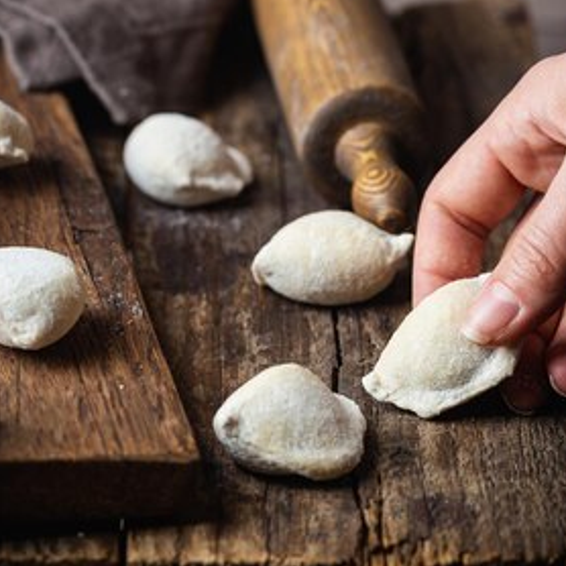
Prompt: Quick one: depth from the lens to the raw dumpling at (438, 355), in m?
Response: 0.784 meters

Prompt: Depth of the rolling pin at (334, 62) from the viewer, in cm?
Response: 95.8 centimeters

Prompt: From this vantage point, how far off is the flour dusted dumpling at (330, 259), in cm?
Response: 85.0 centimeters

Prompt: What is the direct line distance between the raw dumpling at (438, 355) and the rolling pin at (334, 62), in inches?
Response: 7.9 inches

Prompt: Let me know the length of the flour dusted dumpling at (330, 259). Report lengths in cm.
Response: 5.5 centimeters

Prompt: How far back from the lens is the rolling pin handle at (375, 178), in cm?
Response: 89.4 centimeters

